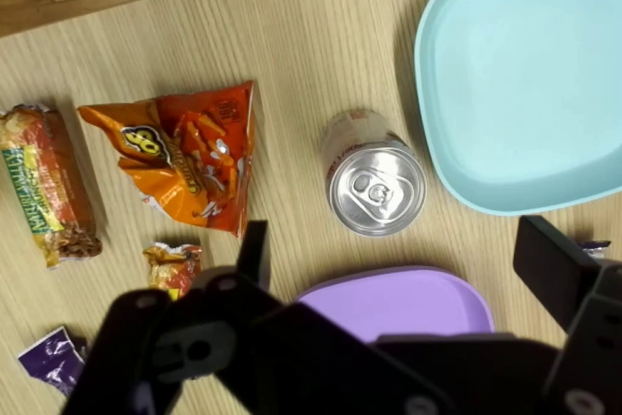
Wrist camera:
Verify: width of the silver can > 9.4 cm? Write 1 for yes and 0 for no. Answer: 0
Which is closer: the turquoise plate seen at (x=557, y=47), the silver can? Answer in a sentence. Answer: The silver can is closer.
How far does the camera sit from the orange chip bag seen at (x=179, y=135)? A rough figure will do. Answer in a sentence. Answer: It's about 30 cm away.
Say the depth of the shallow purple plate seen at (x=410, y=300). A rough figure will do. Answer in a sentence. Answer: It's 39 cm away.
